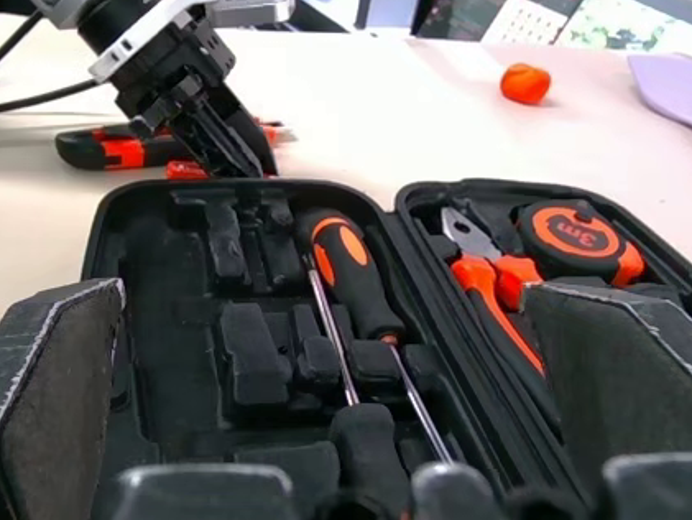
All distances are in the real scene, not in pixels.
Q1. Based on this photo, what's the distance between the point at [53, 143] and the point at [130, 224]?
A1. Roughly 12.2 cm

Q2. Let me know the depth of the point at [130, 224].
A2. Roughly 30.7 cm

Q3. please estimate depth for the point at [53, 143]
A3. Roughly 38.6 cm

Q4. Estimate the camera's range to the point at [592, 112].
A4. Roughly 58.6 cm

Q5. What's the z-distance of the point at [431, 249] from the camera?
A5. Roughly 31.0 cm

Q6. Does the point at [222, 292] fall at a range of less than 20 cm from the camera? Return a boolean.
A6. False

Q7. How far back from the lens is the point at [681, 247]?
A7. Roughly 40.3 cm

